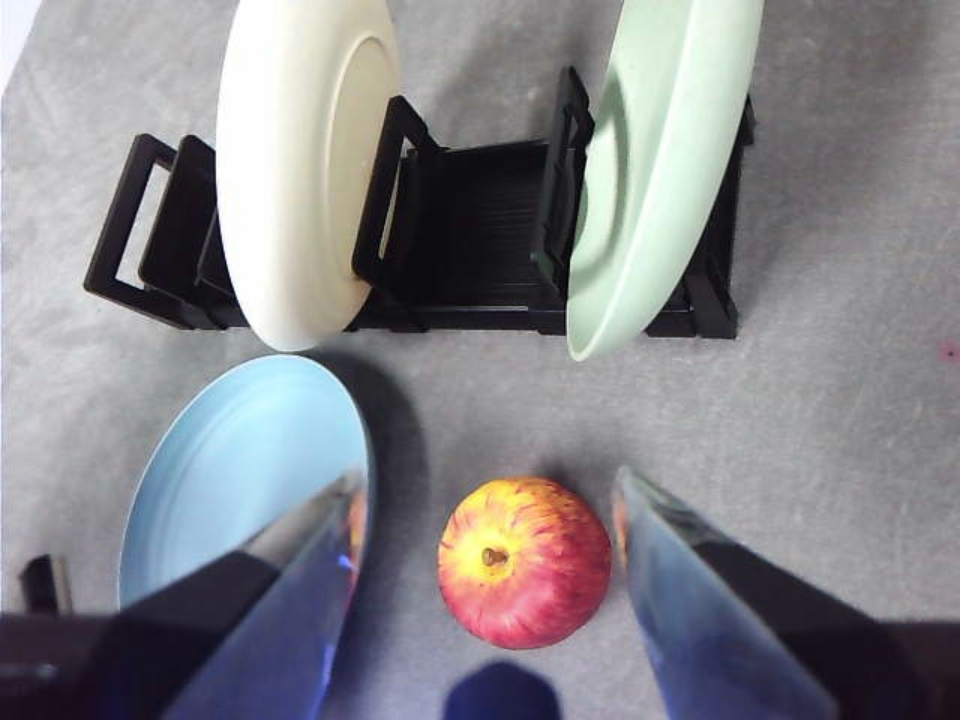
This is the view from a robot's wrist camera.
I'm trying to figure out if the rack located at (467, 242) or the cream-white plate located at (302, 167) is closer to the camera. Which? The cream-white plate
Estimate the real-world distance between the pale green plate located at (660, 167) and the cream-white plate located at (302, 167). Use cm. 14.8 cm
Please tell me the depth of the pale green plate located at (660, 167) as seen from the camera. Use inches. 7.3 in
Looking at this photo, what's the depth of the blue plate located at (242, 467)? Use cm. 43.6 cm
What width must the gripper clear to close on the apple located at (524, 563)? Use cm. 7.4 cm
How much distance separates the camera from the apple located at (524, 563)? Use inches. 10.5 in
